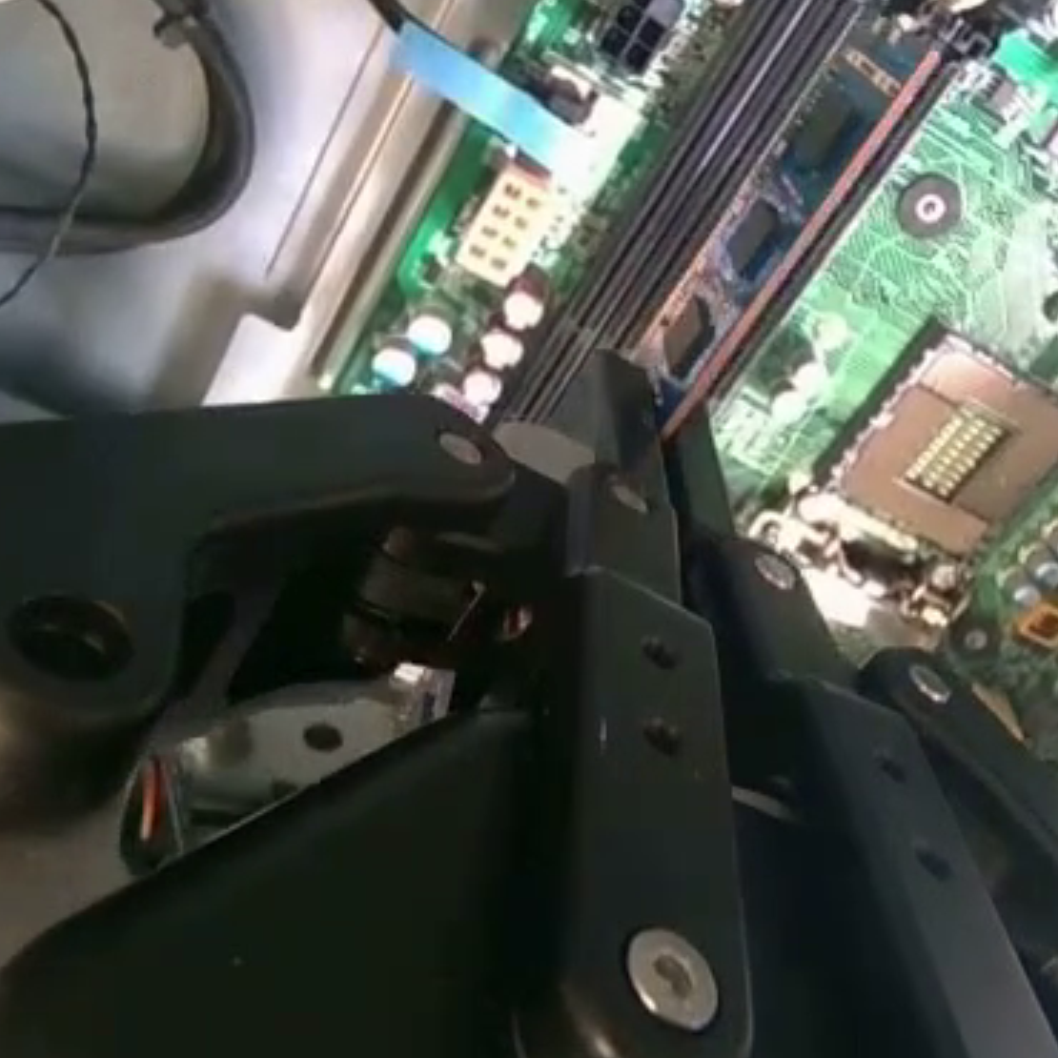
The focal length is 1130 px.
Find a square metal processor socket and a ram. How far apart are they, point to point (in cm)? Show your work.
Square metal processor socket: at (953, 447), depth ~ 23.4 cm
Ram: at (810, 193), depth ~ 19.9 cm
Difference across the image ~ 5.7 cm
Depth difference = 23.4 - 19.9 = 3.5 cm
Straight-line distance = sqrt(difference across the image**2 + depth difference**2) = sqrt(5.7**2 + 3.5**2) = 6.7 cm
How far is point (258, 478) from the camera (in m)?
0.091
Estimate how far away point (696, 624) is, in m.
0.098
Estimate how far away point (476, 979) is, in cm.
6.5
